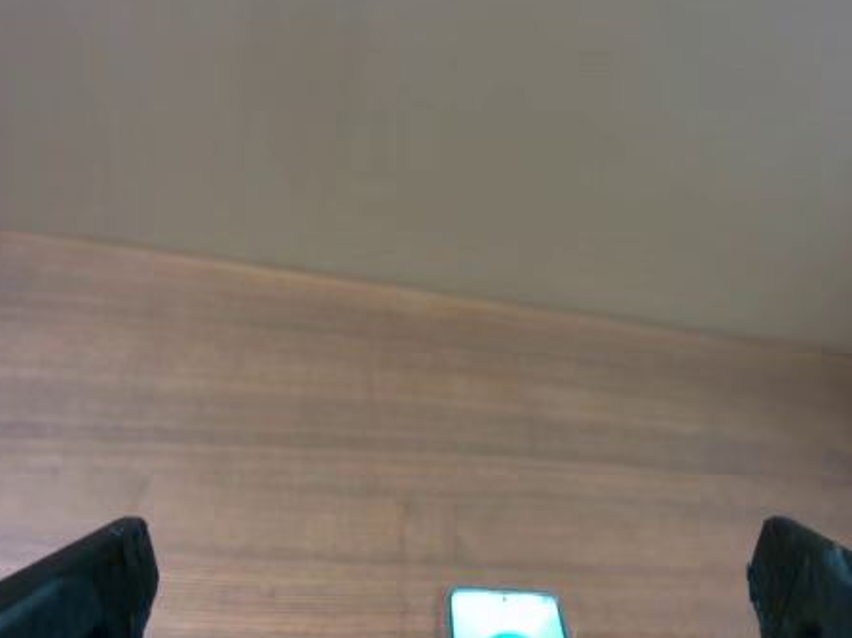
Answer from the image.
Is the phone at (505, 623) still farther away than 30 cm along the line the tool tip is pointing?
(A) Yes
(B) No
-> (B) No
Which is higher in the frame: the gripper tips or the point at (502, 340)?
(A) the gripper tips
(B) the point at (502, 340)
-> (B) the point at (502, 340)
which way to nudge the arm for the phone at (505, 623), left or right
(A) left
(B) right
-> (B) right
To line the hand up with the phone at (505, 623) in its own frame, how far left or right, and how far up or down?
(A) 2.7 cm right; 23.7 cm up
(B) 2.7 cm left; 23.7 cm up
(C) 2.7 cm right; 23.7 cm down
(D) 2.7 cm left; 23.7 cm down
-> (C) 2.7 cm right; 23.7 cm down
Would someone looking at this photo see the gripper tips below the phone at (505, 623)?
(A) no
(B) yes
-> (A) no
